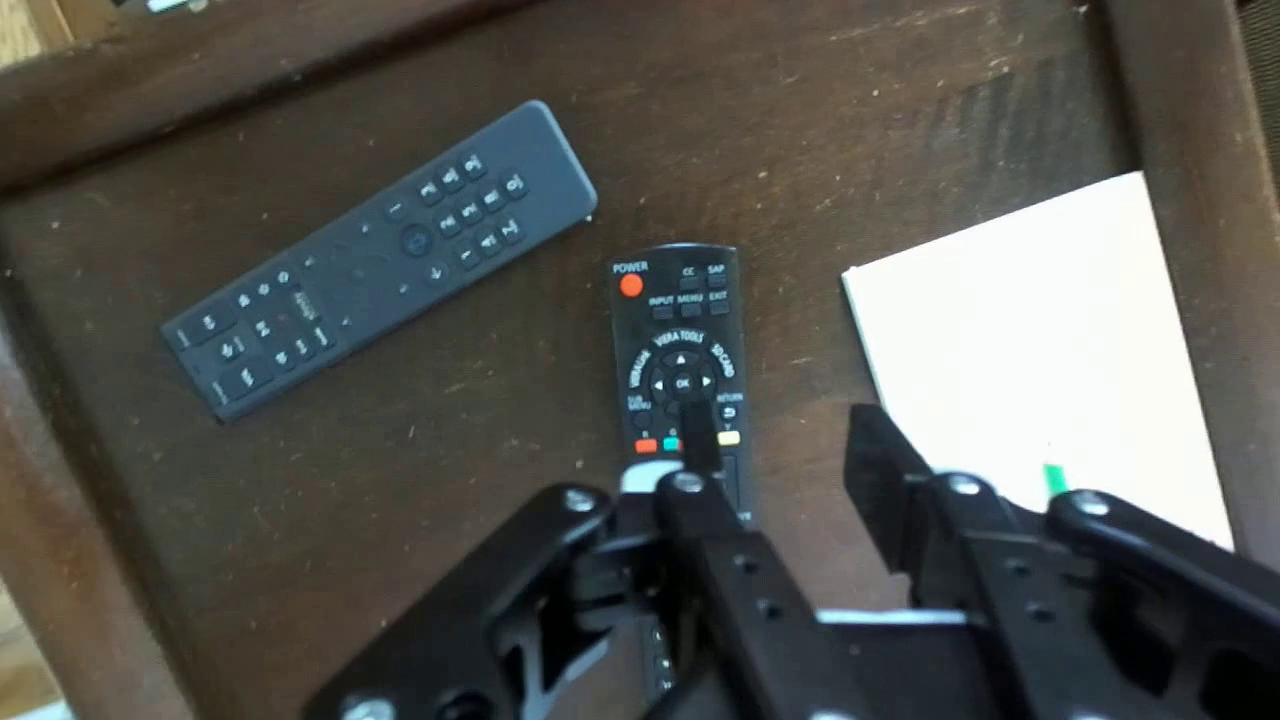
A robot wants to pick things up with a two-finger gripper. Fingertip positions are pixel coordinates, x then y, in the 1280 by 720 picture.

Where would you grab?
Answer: [[341, 193], [434, 343]]

